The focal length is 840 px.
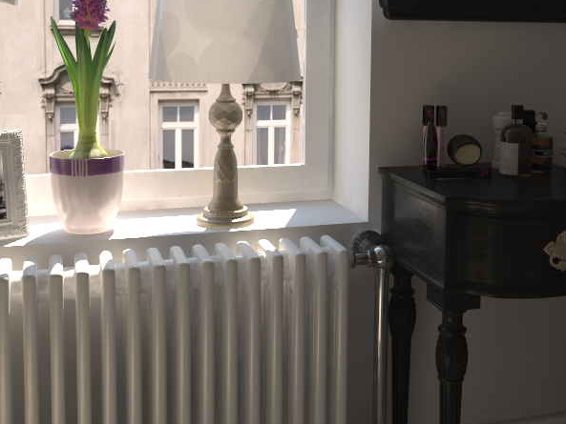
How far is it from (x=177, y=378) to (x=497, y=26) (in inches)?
42.2

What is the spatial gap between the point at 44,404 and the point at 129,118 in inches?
25.6

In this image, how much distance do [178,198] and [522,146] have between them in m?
0.84

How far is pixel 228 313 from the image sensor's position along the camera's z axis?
1.75 meters

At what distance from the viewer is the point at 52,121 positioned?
1.98m

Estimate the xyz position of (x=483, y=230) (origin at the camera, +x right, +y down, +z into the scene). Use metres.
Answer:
(0.39, 0.04, 1.61)

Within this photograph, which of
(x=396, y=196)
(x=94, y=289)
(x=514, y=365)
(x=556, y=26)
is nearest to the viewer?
(x=94, y=289)

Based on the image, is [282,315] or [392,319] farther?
[392,319]

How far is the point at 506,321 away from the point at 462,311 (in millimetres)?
476

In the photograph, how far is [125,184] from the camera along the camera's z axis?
2043 mm

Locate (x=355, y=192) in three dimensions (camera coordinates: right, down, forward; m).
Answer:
(0.18, -0.05, 2.03)

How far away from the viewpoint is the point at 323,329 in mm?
1808

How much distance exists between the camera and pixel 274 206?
2.13m

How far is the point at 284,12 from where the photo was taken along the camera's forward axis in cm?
179

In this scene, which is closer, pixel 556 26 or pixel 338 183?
pixel 556 26

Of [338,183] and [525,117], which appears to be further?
[338,183]

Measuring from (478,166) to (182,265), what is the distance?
73 centimetres

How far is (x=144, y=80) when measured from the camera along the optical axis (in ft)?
6.60

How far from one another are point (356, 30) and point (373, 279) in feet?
1.94

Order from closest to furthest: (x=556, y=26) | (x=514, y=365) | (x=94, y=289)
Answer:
(x=94, y=289)
(x=556, y=26)
(x=514, y=365)

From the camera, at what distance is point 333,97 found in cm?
215

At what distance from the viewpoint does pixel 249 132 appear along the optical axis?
2.11 m

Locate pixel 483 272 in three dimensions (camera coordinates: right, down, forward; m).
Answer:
(0.39, 0.12, 1.63)
